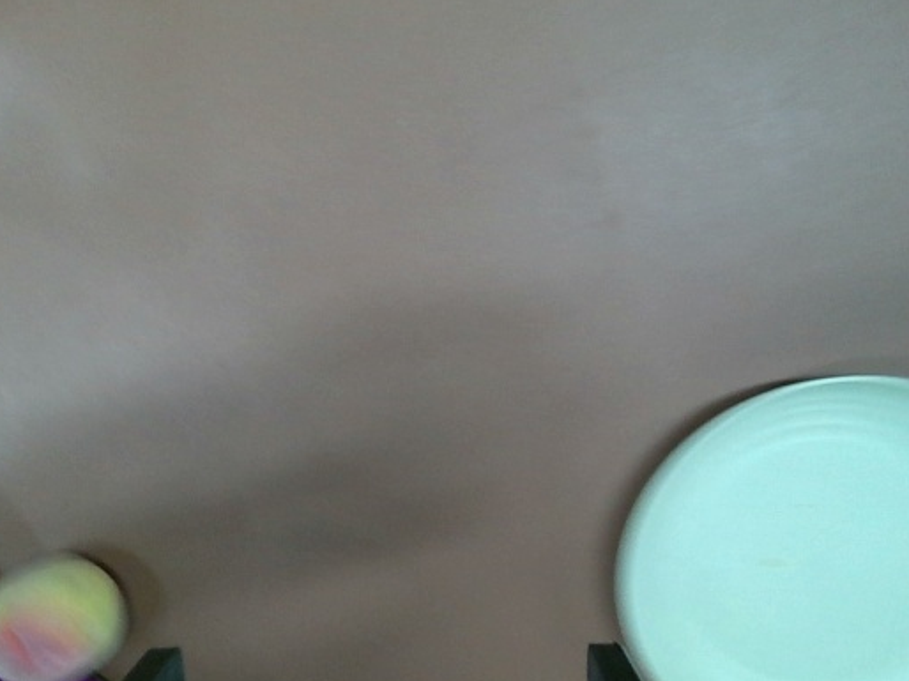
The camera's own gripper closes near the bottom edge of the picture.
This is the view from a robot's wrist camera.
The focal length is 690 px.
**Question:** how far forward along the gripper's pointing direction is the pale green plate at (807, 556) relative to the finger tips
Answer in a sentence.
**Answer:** For the fingertips to be even with the pale green plate, the arm must advance 213 mm.

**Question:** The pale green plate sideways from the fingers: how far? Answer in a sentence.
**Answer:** Lining my fingers up with the pale green plate takes a sideways move of 225 mm to the right.

